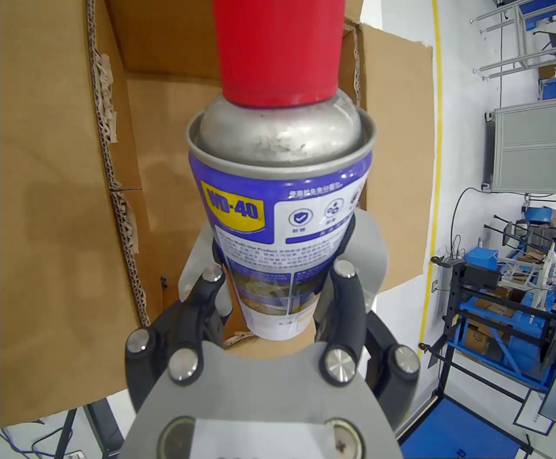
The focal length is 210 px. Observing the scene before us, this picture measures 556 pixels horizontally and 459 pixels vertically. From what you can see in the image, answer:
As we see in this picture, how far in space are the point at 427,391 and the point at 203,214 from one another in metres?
3.739

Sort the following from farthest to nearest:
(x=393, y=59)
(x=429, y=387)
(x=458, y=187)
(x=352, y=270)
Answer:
(x=429, y=387) > (x=458, y=187) > (x=393, y=59) > (x=352, y=270)

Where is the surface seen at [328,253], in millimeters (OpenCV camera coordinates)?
(25, 13, 89)

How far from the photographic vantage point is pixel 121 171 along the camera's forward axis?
0.153 m

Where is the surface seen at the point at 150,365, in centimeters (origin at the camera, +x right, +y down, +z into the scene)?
(-4.0, 4.7, 6.6)

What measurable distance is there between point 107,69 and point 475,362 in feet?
12.784

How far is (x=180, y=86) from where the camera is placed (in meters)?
0.265

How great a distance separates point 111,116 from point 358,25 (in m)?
0.244

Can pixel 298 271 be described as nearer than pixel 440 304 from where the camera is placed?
Yes

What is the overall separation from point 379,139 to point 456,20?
302.6cm

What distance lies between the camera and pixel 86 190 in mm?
122

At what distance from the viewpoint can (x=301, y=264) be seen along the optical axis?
0.278 feet

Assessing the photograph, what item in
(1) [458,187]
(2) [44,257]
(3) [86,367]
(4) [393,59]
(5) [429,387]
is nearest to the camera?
(2) [44,257]

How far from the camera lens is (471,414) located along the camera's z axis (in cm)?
222.3

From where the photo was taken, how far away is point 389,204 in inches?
9.77

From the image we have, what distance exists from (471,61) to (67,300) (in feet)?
11.376

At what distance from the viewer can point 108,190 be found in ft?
0.425

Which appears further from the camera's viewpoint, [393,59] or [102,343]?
[393,59]

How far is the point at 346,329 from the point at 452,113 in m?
2.732

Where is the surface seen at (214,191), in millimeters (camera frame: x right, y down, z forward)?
(-19, -10, 68)

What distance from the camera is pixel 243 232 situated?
7.4cm

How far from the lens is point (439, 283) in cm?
214.2

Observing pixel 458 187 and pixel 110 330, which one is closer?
pixel 110 330
